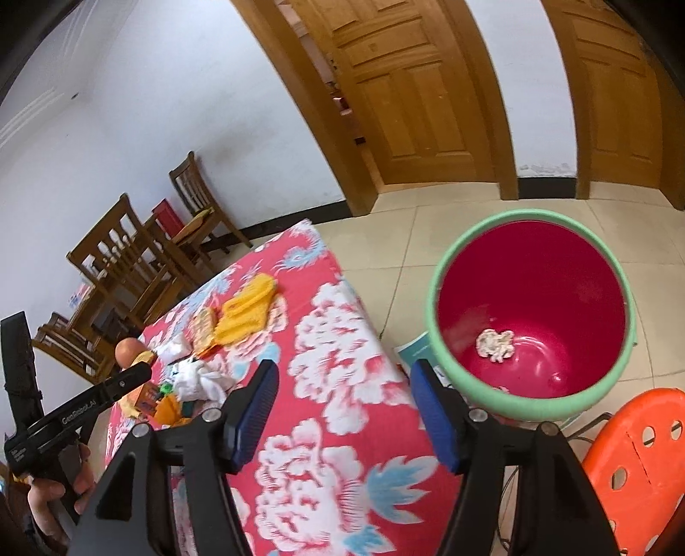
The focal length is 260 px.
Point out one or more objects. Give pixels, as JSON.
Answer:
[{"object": "green-rimmed red plastic bucket", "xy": [534, 397]}]

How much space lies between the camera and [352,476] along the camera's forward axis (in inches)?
6.37

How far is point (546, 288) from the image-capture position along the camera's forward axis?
1.001 feet

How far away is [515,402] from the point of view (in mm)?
155

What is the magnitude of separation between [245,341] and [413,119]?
1494 mm

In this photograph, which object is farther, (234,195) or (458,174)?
(234,195)

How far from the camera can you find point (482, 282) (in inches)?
13.19

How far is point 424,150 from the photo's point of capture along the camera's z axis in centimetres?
134.6

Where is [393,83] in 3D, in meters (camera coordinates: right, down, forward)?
(0.278, -1.184, 1.073)

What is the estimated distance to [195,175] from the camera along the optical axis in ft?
4.97

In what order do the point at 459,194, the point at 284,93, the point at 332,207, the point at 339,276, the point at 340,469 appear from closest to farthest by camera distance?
1. the point at 340,469
2. the point at 339,276
3. the point at 284,93
4. the point at 459,194
5. the point at 332,207

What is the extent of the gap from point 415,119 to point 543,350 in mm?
1399

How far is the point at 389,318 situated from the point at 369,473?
0.82 meters

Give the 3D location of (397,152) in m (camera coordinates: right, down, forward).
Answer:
(0.344, -0.916, 1.448)

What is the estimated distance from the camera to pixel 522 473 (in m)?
0.05

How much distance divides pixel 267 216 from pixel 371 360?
1.83m

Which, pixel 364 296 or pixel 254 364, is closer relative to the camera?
pixel 254 364

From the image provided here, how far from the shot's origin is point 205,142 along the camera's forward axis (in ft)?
4.58
